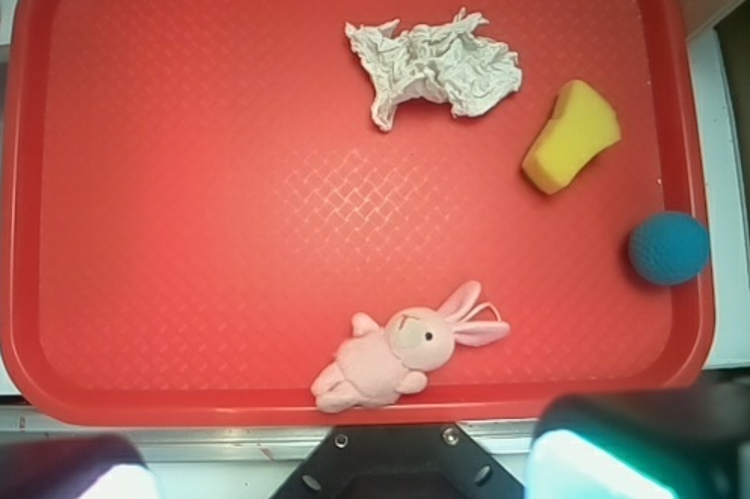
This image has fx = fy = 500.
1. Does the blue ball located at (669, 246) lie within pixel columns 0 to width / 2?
no
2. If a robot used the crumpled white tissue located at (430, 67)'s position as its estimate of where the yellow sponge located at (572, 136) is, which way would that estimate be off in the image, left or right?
left
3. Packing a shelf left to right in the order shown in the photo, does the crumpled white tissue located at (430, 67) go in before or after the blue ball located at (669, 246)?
before
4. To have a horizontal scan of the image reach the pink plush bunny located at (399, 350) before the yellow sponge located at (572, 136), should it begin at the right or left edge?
left
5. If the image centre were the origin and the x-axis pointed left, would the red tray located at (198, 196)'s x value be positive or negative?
positive
